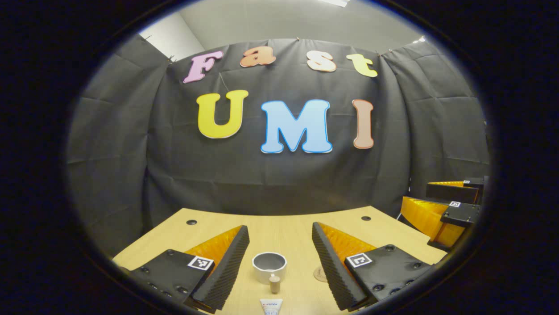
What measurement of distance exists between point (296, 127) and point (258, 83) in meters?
0.367

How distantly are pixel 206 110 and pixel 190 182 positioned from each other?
0.476 meters

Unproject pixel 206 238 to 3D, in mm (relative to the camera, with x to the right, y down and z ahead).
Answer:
(-298, 368, 434)

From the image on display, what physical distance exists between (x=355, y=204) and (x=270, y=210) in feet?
1.691

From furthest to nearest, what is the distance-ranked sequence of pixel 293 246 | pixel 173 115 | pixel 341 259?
pixel 173 115 → pixel 293 246 → pixel 341 259

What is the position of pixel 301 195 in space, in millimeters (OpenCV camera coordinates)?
(117, 232, 732)

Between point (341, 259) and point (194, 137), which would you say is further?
point (194, 137)

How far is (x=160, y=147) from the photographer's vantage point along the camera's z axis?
0.689 m

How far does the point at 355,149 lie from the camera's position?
0.722m

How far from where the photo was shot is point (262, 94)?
0.706m

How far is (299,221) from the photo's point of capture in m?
0.651

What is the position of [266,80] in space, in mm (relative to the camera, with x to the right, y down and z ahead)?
(-73, -501, 703)

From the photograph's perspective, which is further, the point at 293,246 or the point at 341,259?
the point at 293,246

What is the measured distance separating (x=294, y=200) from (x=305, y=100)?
2.030ft

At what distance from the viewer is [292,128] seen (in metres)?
0.714

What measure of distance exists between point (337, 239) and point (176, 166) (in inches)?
35.60

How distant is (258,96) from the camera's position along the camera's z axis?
0.707m

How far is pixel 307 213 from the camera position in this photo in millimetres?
734

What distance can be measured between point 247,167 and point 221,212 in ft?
1.128

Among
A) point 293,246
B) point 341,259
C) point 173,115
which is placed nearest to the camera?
point 341,259

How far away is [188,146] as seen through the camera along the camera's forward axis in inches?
27.55

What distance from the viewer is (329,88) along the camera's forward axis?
0.719m
